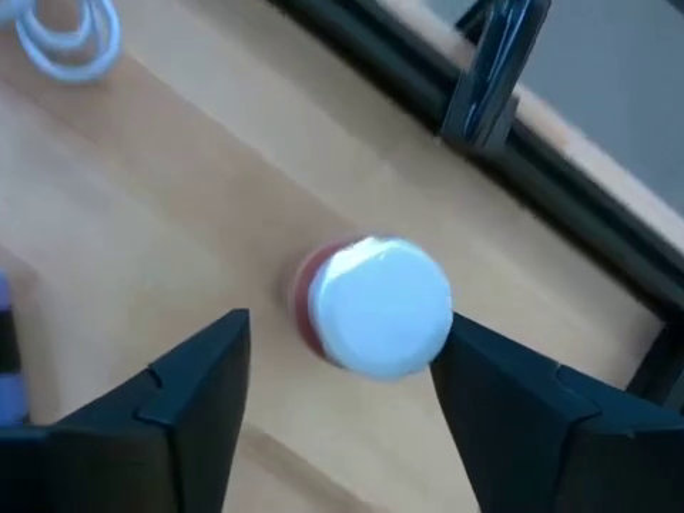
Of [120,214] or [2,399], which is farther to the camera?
[120,214]

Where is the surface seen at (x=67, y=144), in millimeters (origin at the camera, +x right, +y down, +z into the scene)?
(-104, -43, 168)

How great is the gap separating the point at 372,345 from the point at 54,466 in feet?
0.19

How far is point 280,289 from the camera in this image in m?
0.18

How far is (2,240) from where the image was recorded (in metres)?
0.16

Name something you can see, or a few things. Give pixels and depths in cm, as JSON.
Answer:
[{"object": "red bottle", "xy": [372, 307], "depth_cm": 8.6}]

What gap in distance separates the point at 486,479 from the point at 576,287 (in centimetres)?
15.1

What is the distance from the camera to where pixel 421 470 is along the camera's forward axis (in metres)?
0.19

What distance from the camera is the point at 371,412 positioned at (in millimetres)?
190

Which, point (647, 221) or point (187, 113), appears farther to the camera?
point (647, 221)

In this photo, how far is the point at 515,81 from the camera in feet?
0.55

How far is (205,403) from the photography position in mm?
69

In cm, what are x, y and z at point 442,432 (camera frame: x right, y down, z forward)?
(4.1, 7.3, 19.6)

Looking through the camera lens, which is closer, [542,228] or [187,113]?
[187,113]

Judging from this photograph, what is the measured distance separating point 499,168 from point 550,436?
14.6 centimetres

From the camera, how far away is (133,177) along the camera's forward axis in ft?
0.57

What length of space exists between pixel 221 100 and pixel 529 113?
128mm

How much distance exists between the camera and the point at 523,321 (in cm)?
20.5
